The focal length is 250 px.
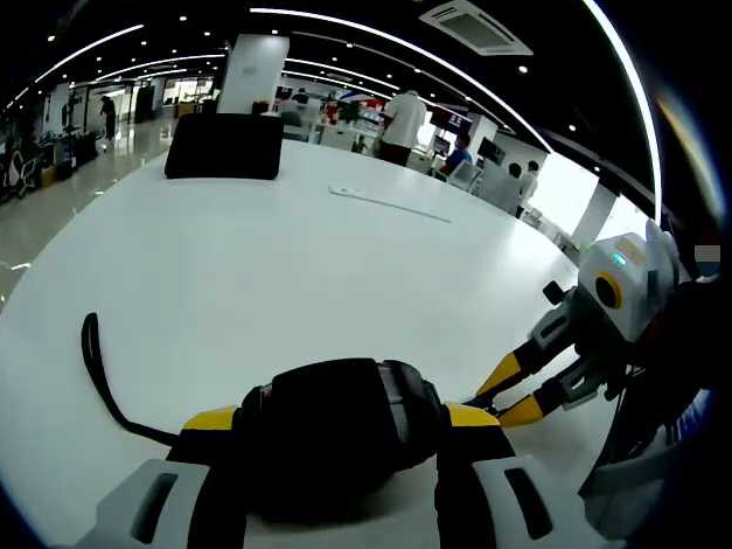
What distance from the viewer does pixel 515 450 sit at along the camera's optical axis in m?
0.141

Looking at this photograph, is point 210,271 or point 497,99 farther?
point 497,99

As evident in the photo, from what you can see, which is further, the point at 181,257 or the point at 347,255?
the point at 347,255

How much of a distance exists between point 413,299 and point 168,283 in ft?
0.791

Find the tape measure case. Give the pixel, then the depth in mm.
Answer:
[330,440], 58 mm

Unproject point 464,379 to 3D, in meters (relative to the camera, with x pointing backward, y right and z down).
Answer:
(-0.191, 0.087, 0.090)

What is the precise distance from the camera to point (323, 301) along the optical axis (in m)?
0.214

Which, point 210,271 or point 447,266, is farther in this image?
point 447,266

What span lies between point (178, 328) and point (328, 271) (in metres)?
0.153

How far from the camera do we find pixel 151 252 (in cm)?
18.5

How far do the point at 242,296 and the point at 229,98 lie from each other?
5.212m

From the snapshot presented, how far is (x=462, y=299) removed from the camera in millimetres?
284

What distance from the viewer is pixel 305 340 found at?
177 millimetres

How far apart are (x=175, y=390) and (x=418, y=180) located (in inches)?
30.83

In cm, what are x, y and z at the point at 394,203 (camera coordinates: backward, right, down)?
(-46.6, 5.5, -13.7)

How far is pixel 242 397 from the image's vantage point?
12.7cm

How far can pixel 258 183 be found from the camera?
373mm

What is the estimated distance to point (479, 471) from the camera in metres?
0.051
